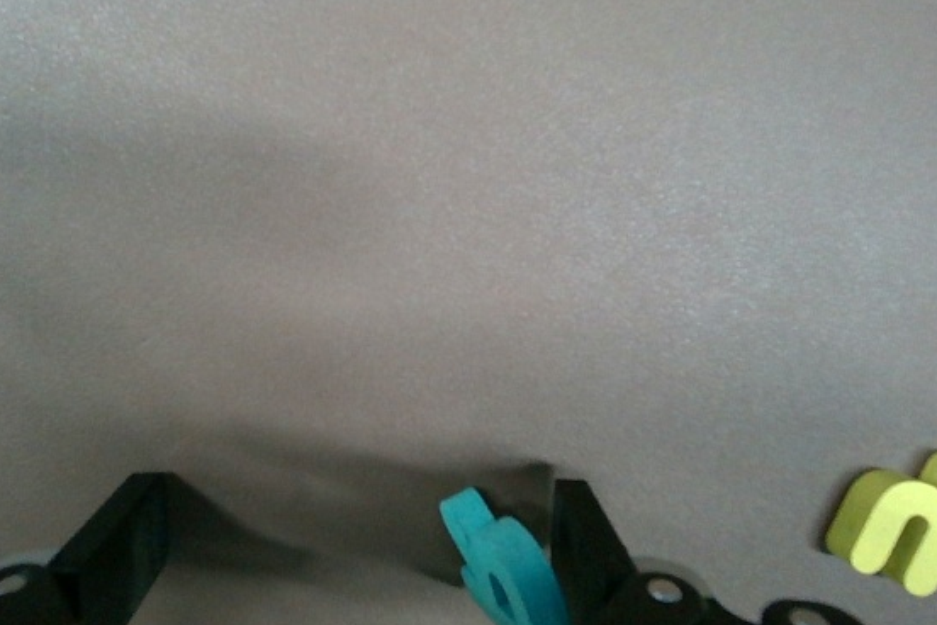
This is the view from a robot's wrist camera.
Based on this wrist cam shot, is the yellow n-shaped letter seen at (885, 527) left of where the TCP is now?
nope

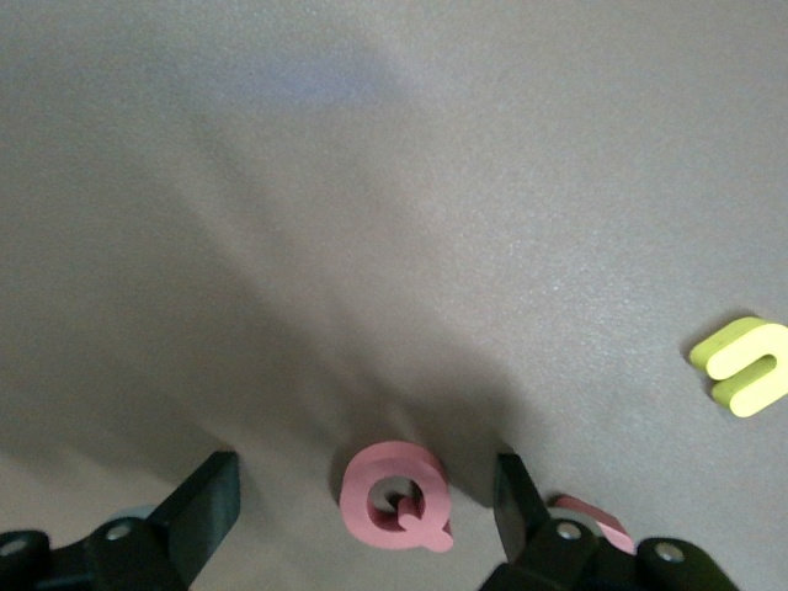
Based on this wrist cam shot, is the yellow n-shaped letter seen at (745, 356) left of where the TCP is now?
nope

